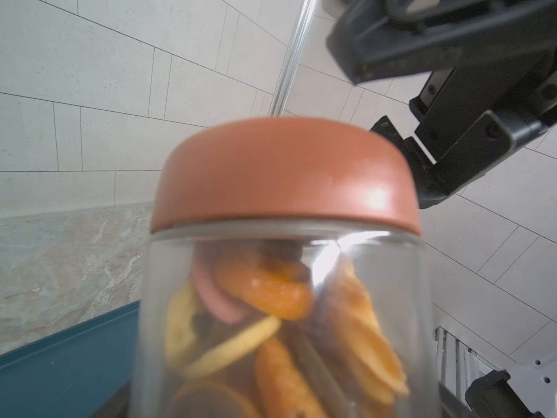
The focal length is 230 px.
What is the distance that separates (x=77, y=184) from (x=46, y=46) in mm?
223

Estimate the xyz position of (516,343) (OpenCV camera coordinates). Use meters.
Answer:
(0.543, 0.287, 0.510)

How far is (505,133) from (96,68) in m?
0.577

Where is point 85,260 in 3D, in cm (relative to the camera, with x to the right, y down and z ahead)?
(-32.2, 8.0, 39.2)

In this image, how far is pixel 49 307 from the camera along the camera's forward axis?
313 mm

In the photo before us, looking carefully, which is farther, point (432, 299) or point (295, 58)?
point (295, 58)

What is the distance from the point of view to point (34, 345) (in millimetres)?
271

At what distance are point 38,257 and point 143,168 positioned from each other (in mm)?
268

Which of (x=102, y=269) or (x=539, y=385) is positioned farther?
(x=102, y=269)

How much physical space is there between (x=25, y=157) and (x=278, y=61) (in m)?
0.630

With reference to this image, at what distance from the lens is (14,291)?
0.315 m

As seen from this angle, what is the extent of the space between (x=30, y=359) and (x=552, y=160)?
2.892 ft

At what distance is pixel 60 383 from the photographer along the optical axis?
0.250 metres

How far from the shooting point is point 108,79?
0.452m

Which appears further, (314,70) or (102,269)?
(314,70)

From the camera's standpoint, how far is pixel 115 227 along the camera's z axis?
1.567 ft

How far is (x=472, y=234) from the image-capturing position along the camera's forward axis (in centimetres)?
54.0

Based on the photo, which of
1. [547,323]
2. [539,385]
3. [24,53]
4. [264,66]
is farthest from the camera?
[264,66]

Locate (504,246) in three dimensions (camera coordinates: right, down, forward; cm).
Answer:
(50.4, 8.0, 50.8)

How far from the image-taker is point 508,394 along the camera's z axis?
0.279 m

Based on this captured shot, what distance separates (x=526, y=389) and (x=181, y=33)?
779 mm

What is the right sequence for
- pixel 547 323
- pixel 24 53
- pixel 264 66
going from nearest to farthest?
pixel 24 53, pixel 547 323, pixel 264 66

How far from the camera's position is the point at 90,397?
248 mm
